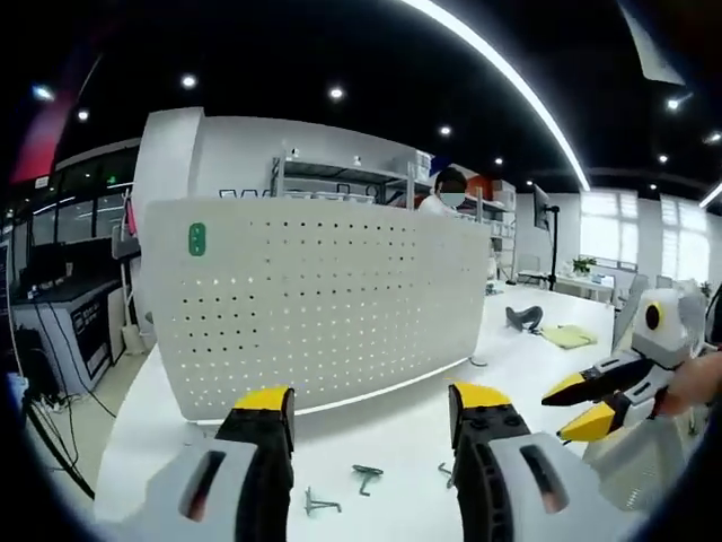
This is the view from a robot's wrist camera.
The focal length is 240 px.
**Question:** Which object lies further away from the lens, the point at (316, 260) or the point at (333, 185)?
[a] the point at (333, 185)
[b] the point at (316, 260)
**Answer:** [a] the point at (333, 185)

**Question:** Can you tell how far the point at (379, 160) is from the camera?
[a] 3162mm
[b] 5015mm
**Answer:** [a] 3162mm

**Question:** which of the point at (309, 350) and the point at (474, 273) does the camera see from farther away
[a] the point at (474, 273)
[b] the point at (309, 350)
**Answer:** [a] the point at (474, 273)

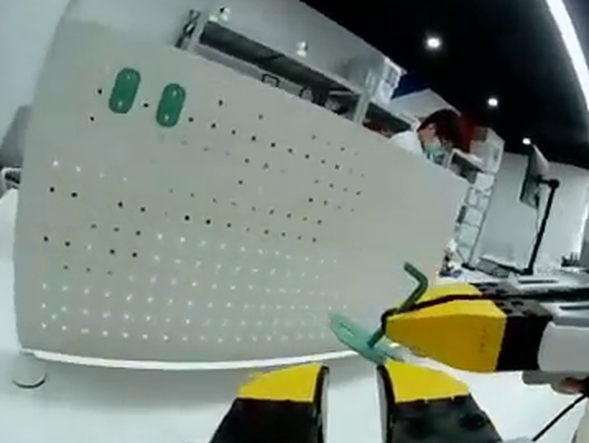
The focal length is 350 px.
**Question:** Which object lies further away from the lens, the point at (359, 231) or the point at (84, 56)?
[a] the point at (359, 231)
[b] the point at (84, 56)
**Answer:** [a] the point at (359, 231)

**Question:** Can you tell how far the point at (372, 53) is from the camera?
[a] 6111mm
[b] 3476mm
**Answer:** [b] 3476mm

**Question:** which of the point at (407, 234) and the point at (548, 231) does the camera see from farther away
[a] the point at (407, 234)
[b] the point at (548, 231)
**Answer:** [b] the point at (548, 231)

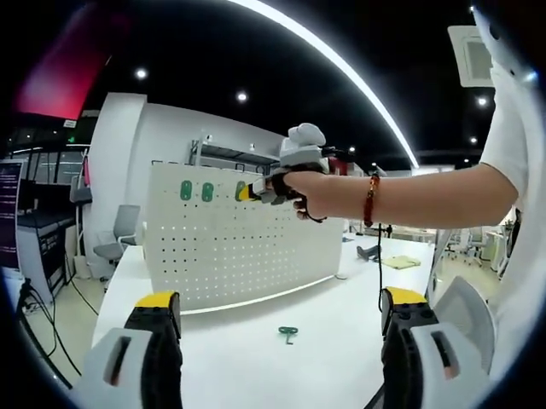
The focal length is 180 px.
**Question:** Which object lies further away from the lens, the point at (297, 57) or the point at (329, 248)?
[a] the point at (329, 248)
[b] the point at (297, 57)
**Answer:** [b] the point at (297, 57)

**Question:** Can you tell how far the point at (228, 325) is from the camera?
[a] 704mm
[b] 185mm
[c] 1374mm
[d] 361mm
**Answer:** [d] 361mm

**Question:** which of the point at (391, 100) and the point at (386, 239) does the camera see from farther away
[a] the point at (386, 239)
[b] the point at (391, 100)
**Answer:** [b] the point at (391, 100)

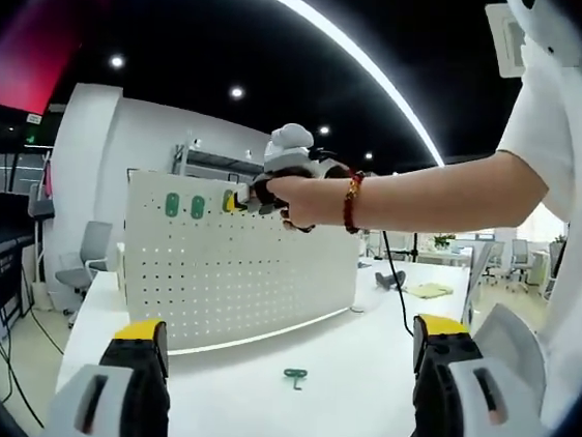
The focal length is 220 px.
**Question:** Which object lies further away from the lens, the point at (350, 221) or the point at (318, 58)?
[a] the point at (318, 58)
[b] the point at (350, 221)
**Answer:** [a] the point at (318, 58)

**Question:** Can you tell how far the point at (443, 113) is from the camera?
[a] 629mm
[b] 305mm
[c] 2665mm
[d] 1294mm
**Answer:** [c] 2665mm

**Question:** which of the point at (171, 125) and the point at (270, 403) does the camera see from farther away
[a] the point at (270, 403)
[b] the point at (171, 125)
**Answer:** [b] the point at (171, 125)

